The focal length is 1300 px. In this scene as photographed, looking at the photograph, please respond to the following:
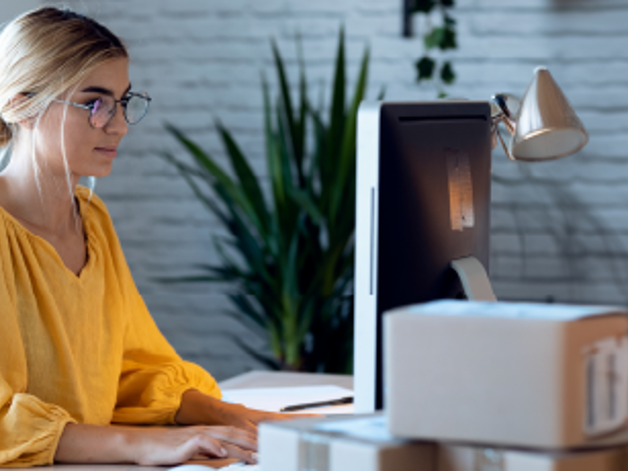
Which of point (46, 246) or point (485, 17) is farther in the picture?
point (485, 17)

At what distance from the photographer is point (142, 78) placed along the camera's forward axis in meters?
3.84

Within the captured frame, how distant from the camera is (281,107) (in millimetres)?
3503

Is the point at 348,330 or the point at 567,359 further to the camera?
the point at 348,330

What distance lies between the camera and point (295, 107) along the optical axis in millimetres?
3706

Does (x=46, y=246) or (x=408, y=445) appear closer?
(x=408, y=445)

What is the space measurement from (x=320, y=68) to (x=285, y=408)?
2102 mm

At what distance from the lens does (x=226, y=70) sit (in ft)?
12.5

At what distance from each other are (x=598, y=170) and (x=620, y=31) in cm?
38

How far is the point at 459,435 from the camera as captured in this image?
1002 mm

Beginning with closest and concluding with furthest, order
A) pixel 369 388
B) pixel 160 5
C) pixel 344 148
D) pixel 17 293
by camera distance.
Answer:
1. pixel 369 388
2. pixel 17 293
3. pixel 344 148
4. pixel 160 5

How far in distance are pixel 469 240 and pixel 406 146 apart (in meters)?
0.18

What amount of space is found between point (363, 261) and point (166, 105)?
2.66 metres

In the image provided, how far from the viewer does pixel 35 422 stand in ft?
4.84

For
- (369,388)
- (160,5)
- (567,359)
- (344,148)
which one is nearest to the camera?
(567,359)

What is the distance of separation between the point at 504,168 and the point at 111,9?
1251 millimetres

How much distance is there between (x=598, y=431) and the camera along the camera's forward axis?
1013 millimetres

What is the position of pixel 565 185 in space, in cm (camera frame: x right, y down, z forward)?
(70, -14, 365)

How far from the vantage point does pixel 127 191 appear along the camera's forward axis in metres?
3.90

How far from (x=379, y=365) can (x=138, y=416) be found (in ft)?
1.85

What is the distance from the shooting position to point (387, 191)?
1254 millimetres

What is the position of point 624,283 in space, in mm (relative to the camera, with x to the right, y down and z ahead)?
(869, 135, 3674)

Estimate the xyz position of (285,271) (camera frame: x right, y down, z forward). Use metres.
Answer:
(-0.07, 0.09, 3.31)
